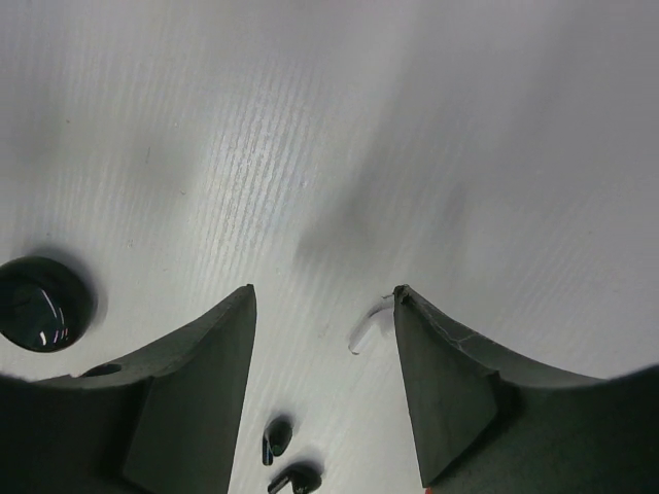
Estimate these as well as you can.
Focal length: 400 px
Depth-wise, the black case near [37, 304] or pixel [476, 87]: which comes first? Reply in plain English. That's pixel [476, 87].
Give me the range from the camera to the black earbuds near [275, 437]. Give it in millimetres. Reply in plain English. Roughly 201 millimeters from the viewpoint.
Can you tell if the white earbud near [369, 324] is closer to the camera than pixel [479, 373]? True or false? false
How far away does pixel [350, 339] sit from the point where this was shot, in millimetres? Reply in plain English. The camera is 186 millimeters from pixel [350, 339].
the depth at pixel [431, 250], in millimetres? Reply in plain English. That's 167 millimeters.
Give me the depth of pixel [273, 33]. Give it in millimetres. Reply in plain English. About 149 millimeters.
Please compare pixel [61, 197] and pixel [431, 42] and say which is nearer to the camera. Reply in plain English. Going with pixel [431, 42].
